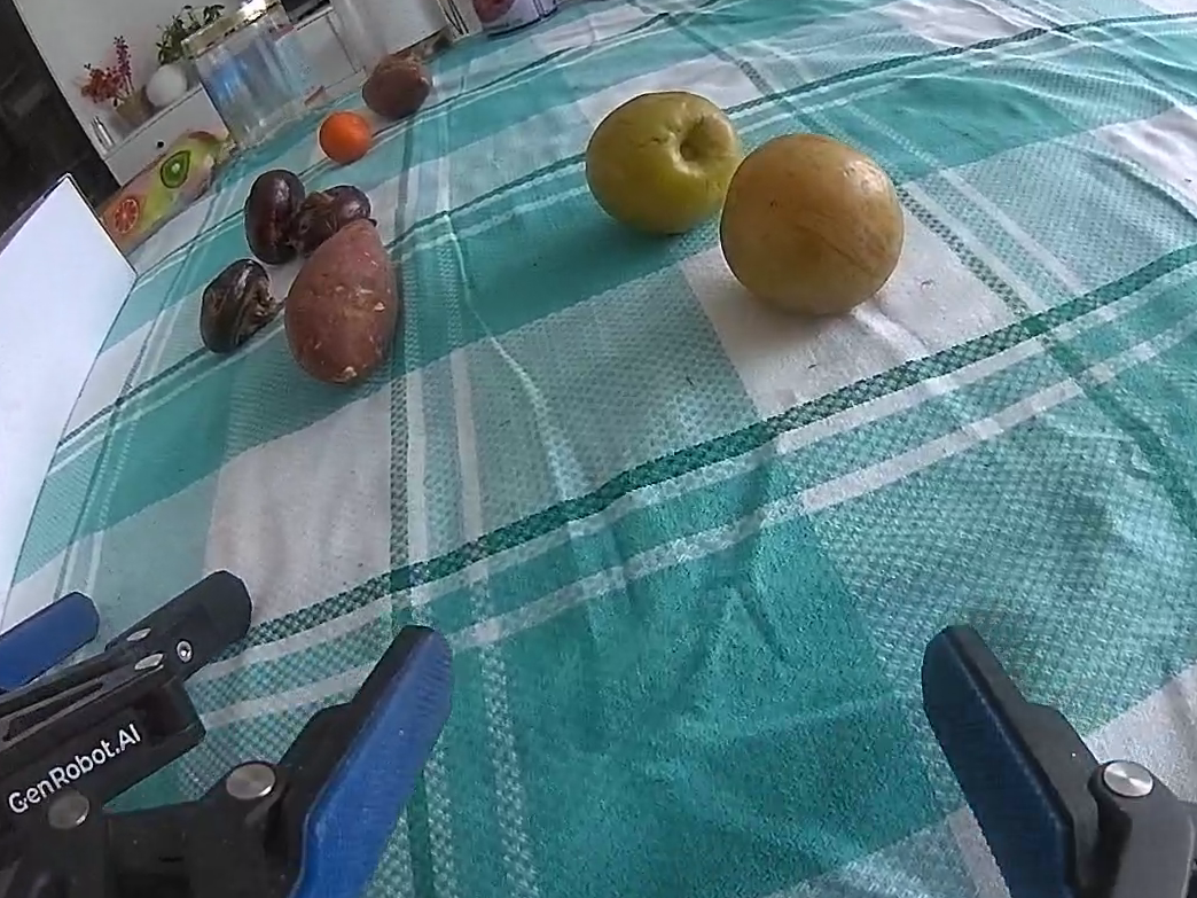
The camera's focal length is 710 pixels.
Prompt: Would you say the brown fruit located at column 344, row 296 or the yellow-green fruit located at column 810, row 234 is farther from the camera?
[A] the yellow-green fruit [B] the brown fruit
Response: B

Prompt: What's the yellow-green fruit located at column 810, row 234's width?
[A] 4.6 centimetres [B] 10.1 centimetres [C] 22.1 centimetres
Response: A

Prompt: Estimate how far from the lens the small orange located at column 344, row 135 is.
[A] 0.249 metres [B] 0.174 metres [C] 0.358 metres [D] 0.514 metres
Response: C

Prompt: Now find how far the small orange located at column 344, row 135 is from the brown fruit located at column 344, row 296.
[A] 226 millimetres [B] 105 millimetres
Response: A

